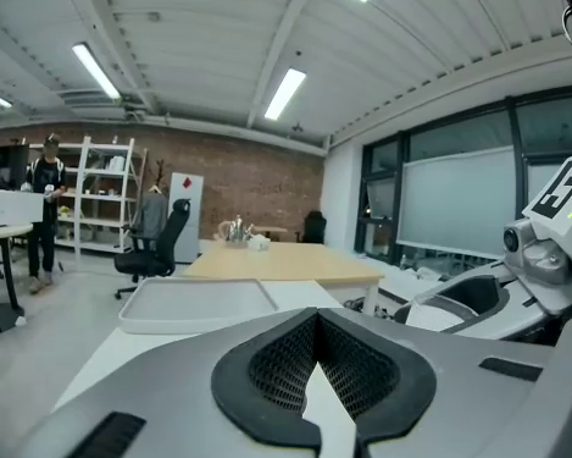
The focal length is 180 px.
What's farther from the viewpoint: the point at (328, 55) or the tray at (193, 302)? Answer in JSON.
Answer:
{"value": "point at (328, 55)"}
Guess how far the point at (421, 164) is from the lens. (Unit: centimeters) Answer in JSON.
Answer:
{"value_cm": 210.6}
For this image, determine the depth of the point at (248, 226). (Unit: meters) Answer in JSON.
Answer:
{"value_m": 3.794}
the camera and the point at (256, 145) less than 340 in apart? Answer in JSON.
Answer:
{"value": true}
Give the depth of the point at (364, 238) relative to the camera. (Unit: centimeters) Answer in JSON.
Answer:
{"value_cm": 337.6}
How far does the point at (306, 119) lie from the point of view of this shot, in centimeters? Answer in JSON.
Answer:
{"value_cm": 311.8}
